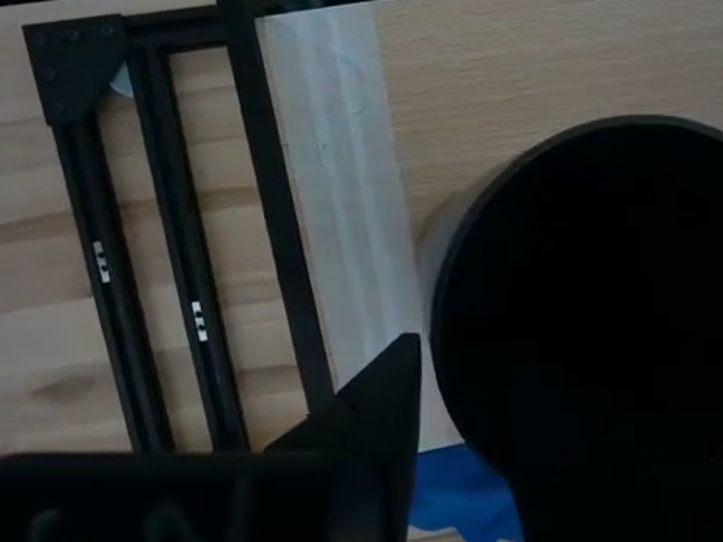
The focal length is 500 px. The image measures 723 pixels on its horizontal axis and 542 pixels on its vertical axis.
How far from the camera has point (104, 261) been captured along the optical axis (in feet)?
1.167

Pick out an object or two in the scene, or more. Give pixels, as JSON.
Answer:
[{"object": "black cup", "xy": [629, 287]}]

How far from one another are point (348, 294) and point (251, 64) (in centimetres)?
9.8

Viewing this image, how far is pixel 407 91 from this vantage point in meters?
0.211

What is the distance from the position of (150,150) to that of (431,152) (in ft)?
0.710

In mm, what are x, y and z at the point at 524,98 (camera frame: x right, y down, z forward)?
(71, -75, 210)

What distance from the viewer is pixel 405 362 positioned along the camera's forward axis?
0.089 meters

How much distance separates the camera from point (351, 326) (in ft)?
0.732

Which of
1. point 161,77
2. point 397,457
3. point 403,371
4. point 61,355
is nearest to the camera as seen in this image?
point 397,457

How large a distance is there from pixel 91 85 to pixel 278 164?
0.221 meters

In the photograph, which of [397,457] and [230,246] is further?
[230,246]

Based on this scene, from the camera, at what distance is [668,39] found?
20.5cm

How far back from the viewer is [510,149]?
0.213 m

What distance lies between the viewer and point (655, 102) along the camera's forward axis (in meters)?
0.208

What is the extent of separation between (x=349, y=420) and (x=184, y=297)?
0.315m

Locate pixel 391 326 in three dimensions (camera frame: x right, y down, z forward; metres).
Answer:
(0.014, 0.025, 0.223)

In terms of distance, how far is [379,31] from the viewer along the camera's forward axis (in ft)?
0.682

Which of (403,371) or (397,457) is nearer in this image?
(397,457)
